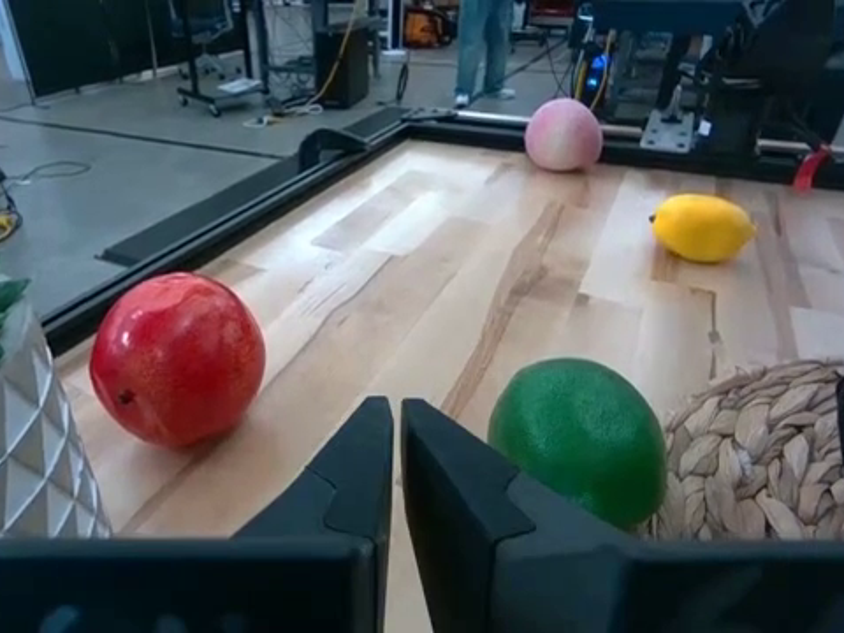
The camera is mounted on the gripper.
Operator: Suppose a camera move to centre the red apple at (176, 361) is too large. Which side of centre will the red apple at (176, 361) end up on, left or right?
Options: left | right
Robot: right
Operator: In a list sorted by increasing x-coordinate, would an object exactly at the image centre come before or after the basket at (758, 484)?
Options: after | before
Robot: before
